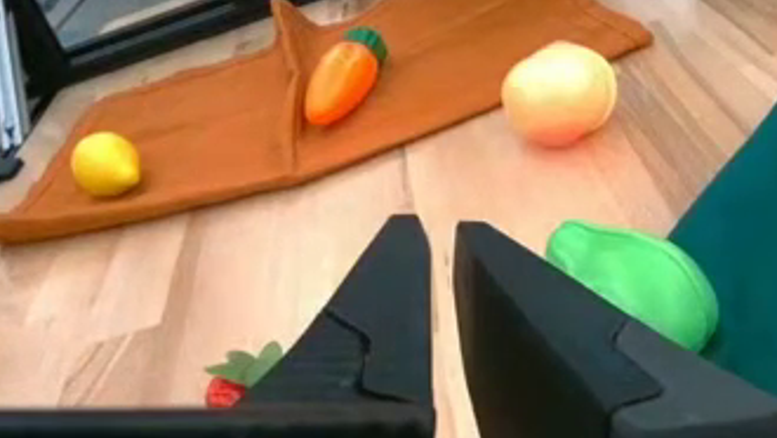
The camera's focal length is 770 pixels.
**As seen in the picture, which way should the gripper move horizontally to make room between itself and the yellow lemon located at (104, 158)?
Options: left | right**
right

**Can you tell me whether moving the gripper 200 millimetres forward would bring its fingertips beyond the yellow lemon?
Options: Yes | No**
No

